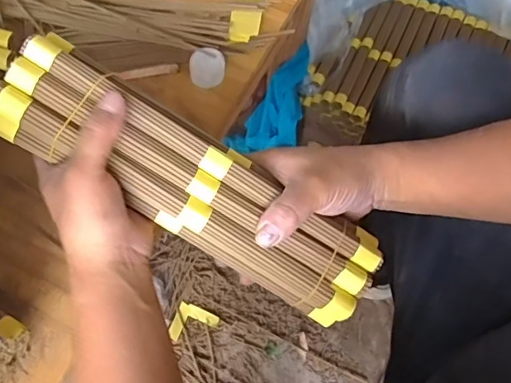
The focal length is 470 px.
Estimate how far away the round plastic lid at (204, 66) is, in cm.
50.6
